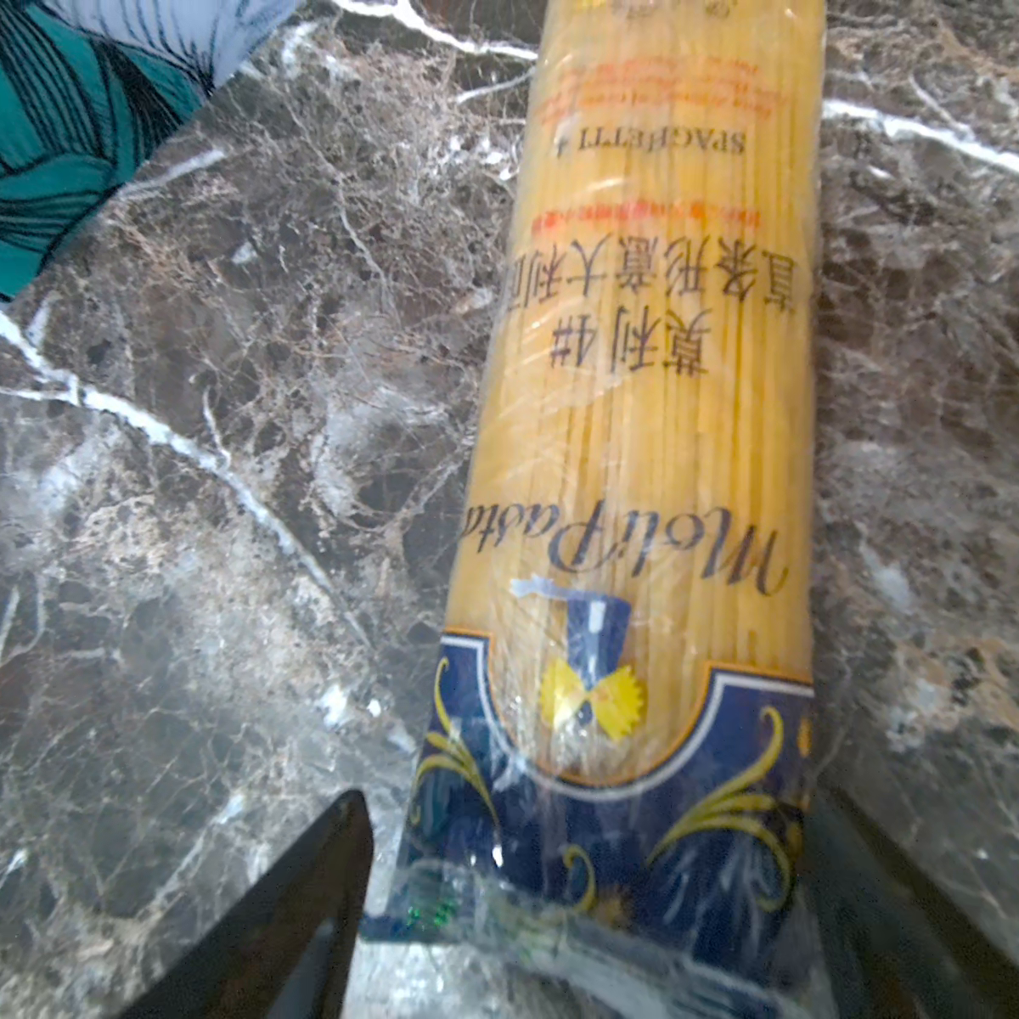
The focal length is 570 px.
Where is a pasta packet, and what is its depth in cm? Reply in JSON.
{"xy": [602, 840], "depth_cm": 8.7}
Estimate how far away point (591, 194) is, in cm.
12.5
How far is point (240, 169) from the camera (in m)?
0.196
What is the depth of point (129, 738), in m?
0.145
